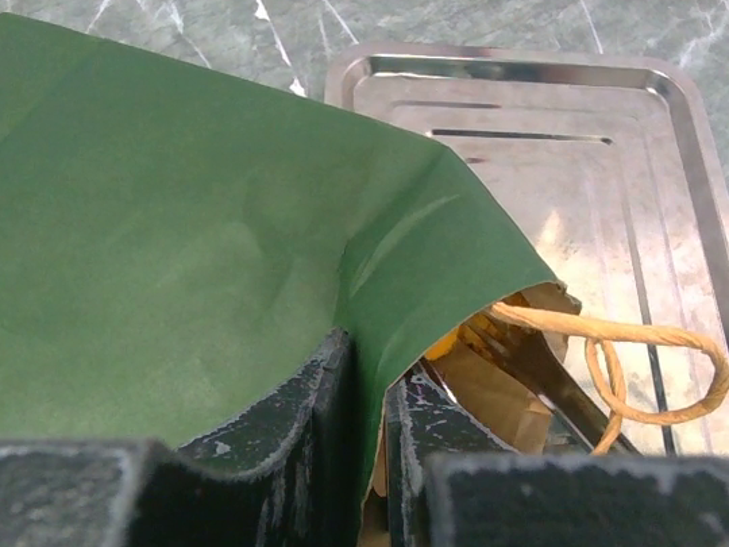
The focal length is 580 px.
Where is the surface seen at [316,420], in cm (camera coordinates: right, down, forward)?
(-0.7, 2.3, 9.0)

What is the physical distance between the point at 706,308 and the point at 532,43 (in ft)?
0.72

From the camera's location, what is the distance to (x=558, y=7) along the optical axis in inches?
16.92

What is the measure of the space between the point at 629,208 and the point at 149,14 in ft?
1.15

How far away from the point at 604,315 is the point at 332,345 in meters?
0.25

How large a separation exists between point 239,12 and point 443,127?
6.65 inches

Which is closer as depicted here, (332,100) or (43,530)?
(43,530)

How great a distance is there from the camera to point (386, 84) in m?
0.39

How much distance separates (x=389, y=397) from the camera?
0.326 feet

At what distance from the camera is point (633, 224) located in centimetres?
35.8

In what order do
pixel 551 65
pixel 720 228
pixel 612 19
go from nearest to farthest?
1. pixel 720 228
2. pixel 551 65
3. pixel 612 19

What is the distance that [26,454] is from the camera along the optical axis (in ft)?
0.12

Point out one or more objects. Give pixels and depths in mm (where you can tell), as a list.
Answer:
- bag (119,246)
- tray (632,124): 388 mm

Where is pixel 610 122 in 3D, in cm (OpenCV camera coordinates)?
(16.8, -10.3, 38.9)

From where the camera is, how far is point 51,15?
0.41 m

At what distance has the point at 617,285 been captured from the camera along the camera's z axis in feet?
1.12

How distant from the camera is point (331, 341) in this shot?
13.4 cm

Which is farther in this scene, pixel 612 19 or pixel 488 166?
pixel 612 19
